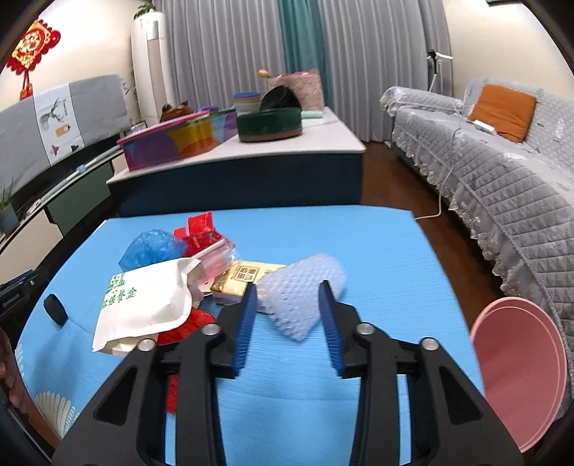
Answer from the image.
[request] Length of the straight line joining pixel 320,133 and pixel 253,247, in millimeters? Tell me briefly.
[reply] Measured in 3D, the distance from pixel 320,133 to pixel 253,247 is 306 mm.
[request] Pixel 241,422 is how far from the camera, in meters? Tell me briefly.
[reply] Looking through the camera, pixel 241,422 is about 0.125 m away.
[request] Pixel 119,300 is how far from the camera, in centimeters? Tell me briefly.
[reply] Relative to the camera, pixel 119,300 sits at a depth of 13.0 cm.
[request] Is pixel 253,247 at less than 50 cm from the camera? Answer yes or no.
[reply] yes
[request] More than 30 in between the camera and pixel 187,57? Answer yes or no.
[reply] yes
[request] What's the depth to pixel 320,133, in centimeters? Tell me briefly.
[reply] Measured from the camera, pixel 320,133 is 44.6 cm away.
